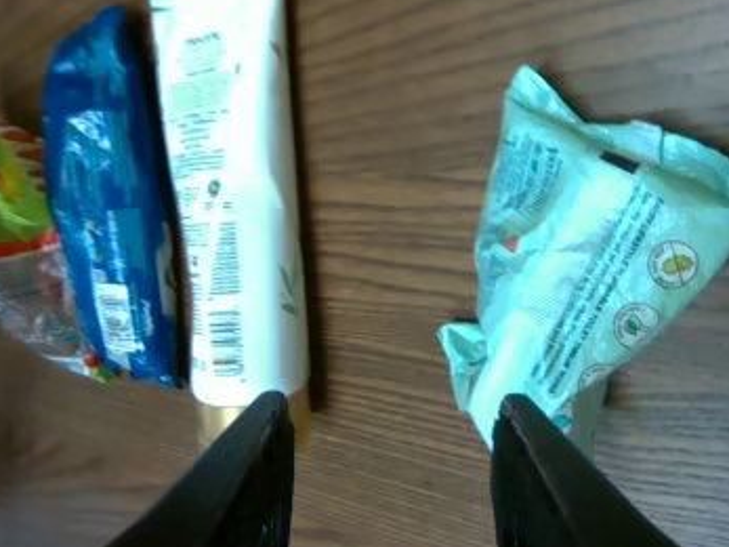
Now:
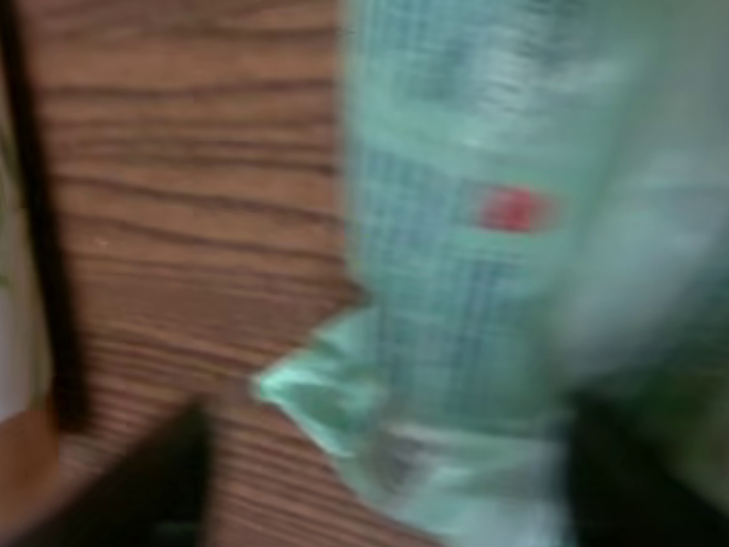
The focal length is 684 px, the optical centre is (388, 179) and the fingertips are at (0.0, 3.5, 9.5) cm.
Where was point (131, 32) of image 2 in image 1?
[377, 175]
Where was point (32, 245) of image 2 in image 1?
[305, 292]
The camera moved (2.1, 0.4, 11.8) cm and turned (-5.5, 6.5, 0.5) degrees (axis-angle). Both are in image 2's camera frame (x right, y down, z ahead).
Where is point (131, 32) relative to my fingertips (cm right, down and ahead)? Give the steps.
In image 1: (377, 175)
Lens distortion: small
Without the rotation = (377, 175) rotated by (5.5, -6.5, -0.5) degrees = (298, 109)
Shift in x = 298 - 131 = 167 px
Pixels from centre = 298 - 388 = -90 px
Depth = (focal length · move right - pixels from centre · move ahead) / shift = (684 · 2.1 - (-90) · 11.8) / 167 = (1436.4 - (-1062)) / 167 = 2498.4 / 167 = 15.0 cm
Right of the camera = (x - centre x) · depth / focal length = (131 - 388) · 15.0 / 684 = -5.6 cm
Down from the camera = (y - centre y) · depth / focal length = (32 - 179) · 15.0 / 684 = -3.2 cm
From the fingertips = (right, down, depth) - fingertips = (-5.6, -3.2, 15.0) - (0.0, 3.5, 9.5) = (-5.6, -6.7, 5.5) cm
Would the fingertips close on that exact spot? no
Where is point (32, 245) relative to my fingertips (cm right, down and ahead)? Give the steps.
In image 1: (305, 292)
Lens distortion: small
Without the rotation = (305, 292) rotated by (5.5, -6.5, -0.5) degrees = (227, 228)
Shift in x = 227 - 32 = 195 px
Pixels from centre = 227 - 388 = -161 px
Depth = (focal length · move right - pixels from centre · move ahead) / shift = (684 · 2.1 - (-161) · 11.8) / 195 = (1436.4 - (-1899.8)) / 195 = 3336.2 / 195 = 17.1 cm
Right of the camera = (x - centre x) · depth / focal length = (32 - 388) · 17.1 / 684 = -8.9 cm
Down from the camera = (y - centre y) · depth / focal length = (245 - 179) · 17.1 / 684 = 1.7 cm
From the fingertips = (right, down, depth) - fingertips = (-8.9, 1.7, 17.1) - (0.0, 3.5, 9.5) = (-8.9, -1.8, 7.6) cm
Would the fingertips close on that exact spot? no
